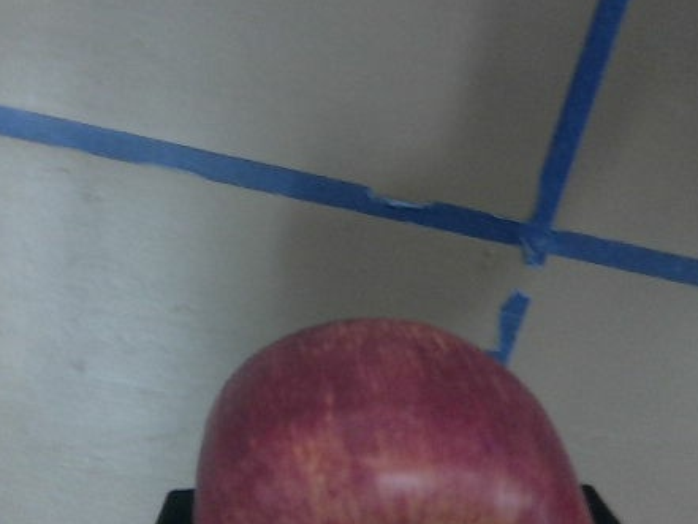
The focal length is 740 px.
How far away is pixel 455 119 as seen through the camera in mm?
264

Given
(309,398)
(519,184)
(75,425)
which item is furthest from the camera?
(75,425)

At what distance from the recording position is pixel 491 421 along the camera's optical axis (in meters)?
0.139

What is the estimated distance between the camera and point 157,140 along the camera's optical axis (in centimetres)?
25.9

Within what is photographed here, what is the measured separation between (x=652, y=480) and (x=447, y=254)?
14.3 cm

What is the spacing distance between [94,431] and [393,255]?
5.53 inches

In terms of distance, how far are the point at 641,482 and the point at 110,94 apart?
0.270 m

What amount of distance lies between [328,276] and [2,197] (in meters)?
0.122

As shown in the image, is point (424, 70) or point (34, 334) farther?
point (34, 334)

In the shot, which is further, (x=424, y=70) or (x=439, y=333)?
(x=424, y=70)

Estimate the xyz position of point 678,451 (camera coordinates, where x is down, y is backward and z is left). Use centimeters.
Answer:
(8.1, -32.1, -14.1)

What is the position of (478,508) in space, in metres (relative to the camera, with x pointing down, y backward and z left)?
(0.042, -0.129, -0.022)

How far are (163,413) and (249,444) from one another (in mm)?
171

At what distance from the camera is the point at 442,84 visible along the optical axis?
0.260m

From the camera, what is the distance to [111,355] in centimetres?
28.7

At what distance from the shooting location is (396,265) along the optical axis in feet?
0.927

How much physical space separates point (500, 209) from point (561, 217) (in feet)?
0.077

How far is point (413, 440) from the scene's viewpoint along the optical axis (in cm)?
13.2

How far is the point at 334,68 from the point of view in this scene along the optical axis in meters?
0.255

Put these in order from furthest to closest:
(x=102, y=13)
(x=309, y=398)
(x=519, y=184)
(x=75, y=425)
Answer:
(x=75, y=425), (x=519, y=184), (x=102, y=13), (x=309, y=398)

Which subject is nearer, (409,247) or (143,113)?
(143,113)

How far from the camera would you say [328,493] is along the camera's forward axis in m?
0.128

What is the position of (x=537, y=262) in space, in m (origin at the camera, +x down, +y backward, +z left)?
(0.000, -0.286, -0.072)
